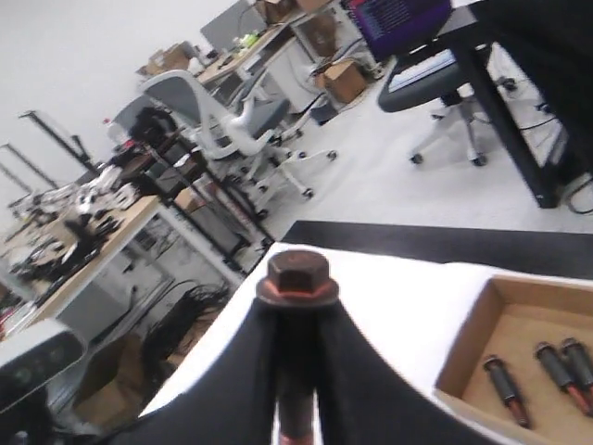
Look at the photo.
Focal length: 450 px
**Farther one, pixel [270, 78] or pixel [246, 236]?**
pixel [270, 78]

**Farther one, pixel [421, 155] or pixel [225, 331]?**
pixel [421, 155]

**Farther one, pixel [407, 28] or pixel [260, 147]?**
pixel [260, 147]

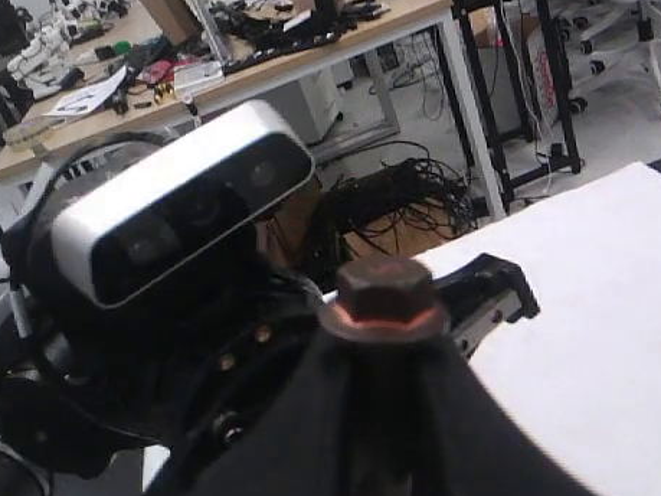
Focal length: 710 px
**Farther one, pixel [146, 365] or pixel [291, 41]?**
pixel [291, 41]

**Farther one, pixel [457, 100] or pixel [167, 293]?**
pixel [457, 100]

**Farther one, pixel [575, 229] or pixel [352, 196]?**
pixel [352, 196]

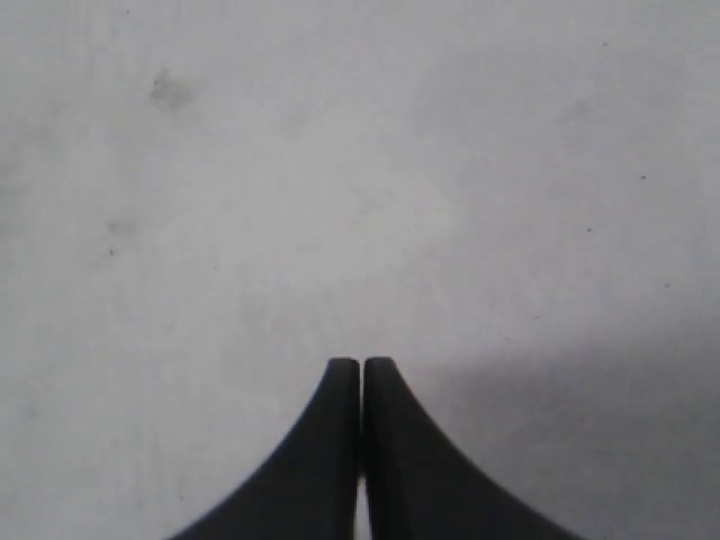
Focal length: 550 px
**Farther one, pixel [439, 390] or pixel [399, 221]?**
pixel [399, 221]

**Farther one, pixel [573, 111] or pixel [444, 359]?**
pixel [573, 111]

